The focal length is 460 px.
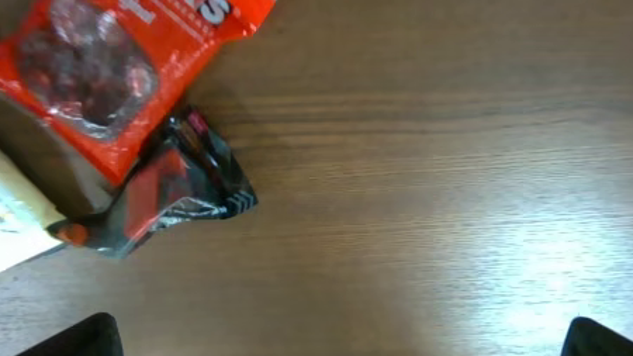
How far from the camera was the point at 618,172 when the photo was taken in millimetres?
316

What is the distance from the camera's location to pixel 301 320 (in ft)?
1.207

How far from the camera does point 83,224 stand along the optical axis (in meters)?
0.322

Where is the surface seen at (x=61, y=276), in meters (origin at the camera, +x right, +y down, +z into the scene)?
(-0.198, 0.076, 0.363)

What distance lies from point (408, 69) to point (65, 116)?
0.219m

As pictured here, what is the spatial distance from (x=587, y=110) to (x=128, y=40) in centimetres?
29.8

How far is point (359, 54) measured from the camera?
297mm

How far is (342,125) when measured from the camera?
31.3 cm

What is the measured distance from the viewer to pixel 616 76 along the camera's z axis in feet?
0.964

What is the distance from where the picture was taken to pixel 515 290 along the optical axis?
0.352 meters

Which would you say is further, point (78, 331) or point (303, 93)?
point (303, 93)

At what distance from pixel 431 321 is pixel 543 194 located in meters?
0.132

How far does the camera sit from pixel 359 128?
313mm

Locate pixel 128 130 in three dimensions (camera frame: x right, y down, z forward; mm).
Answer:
(-117, -30, 291)

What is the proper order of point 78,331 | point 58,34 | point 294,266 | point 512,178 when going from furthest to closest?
point 294,266, point 512,178, point 58,34, point 78,331

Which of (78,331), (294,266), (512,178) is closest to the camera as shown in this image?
(78,331)

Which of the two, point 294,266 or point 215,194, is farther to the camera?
point 294,266

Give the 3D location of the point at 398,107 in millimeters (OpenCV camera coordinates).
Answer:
(56, -48, 307)

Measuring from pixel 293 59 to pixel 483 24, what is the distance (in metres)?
0.125

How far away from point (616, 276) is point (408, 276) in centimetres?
16.3

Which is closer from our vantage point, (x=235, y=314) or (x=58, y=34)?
(x=58, y=34)

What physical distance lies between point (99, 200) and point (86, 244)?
4.0 centimetres

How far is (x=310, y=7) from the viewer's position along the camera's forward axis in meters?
0.289
